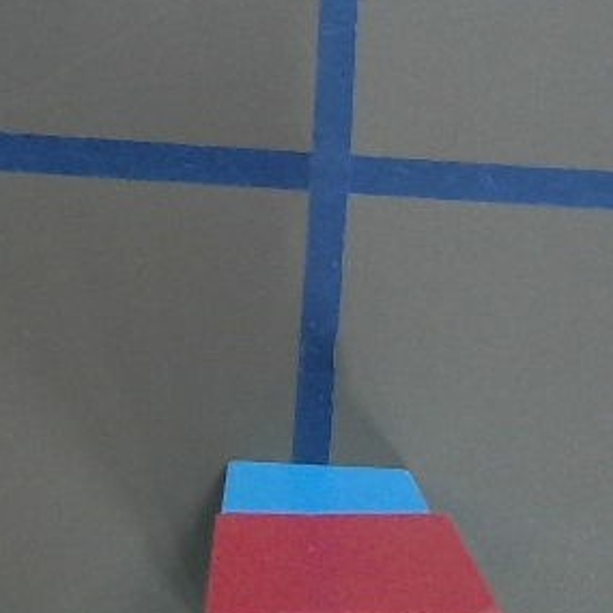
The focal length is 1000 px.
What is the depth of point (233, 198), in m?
0.262
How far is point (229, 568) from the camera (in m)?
0.185
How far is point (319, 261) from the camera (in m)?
0.263
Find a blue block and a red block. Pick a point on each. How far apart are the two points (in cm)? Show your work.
Blue block: at (257, 487), depth ≈ 24.7 cm
Red block: at (284, 568), depth ≈ 18.5 cm
Difference in the image plane ≈ 0.7 cm
Depth difference = 24.7 − 18.5 = 6.2 cm
Total distance = √(difference in the image plane² + depth difference²) = √(0.7² + 6.2²) = 6.2 cm
